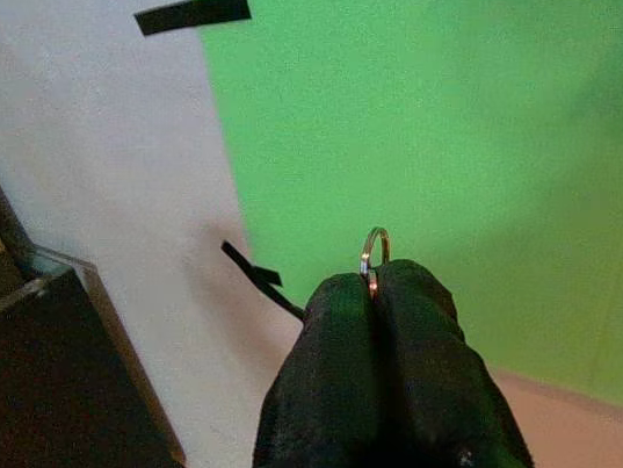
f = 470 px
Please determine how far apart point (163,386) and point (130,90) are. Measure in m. 0.506
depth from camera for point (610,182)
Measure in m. 0.234
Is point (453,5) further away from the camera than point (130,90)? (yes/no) No.
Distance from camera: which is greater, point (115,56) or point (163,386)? point (163,386)
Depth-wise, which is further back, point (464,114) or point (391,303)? point (464,114)
